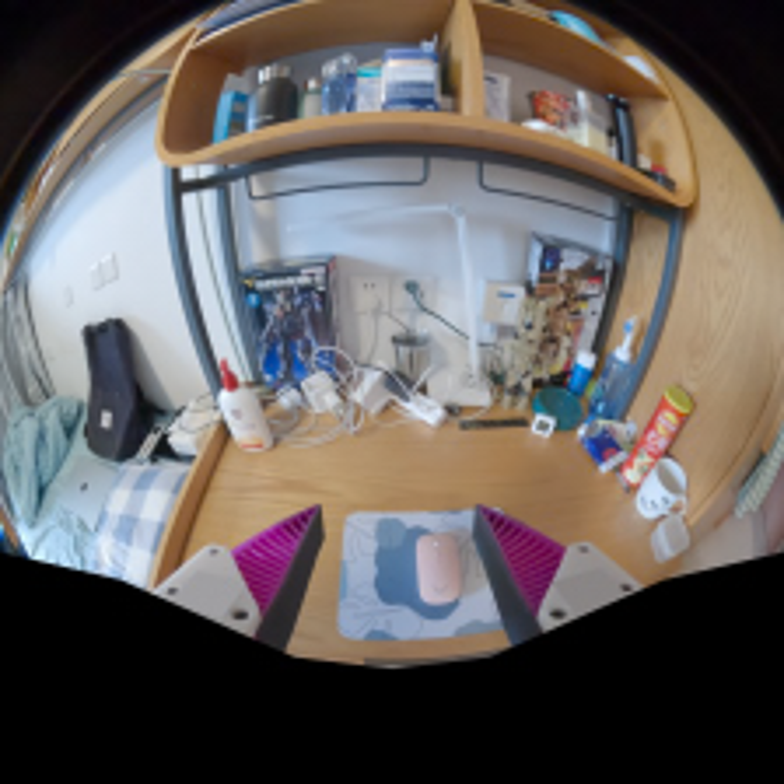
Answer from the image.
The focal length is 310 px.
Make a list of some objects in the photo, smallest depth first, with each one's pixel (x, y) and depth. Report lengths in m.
1. pink computer mouse: [439, 579]; 0.346 m
2. blue mouse pad: [379, 600]; 0.353 m
3. white bottle with red nozzle: [239, 407]; 0.506 m
4. blue snack packet: [600, 442]; 0.533 m
5. clear blue pump bottle: [617, 369]; 0.533 m
6. robot model box: [288, 302]; 0.588 m
7. white desk lamp: [449, 386]; 0.698 m

